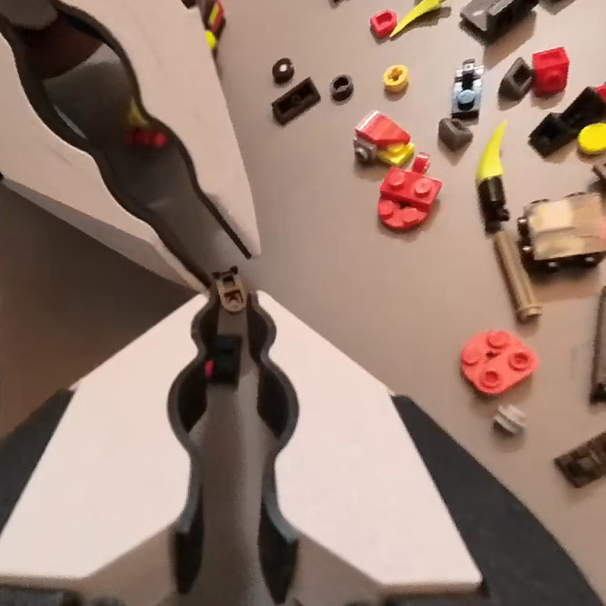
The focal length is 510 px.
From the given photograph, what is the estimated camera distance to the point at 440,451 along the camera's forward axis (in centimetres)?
8.5

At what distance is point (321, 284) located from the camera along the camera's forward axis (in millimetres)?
166

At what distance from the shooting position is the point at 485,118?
16.8 centimetres

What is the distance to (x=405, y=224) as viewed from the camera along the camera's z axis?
0.160 m

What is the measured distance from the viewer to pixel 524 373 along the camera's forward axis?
13.6cm

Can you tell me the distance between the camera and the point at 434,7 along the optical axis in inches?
7.17

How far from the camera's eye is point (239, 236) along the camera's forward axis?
5.84 inches

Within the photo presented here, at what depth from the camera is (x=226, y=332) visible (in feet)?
0.559
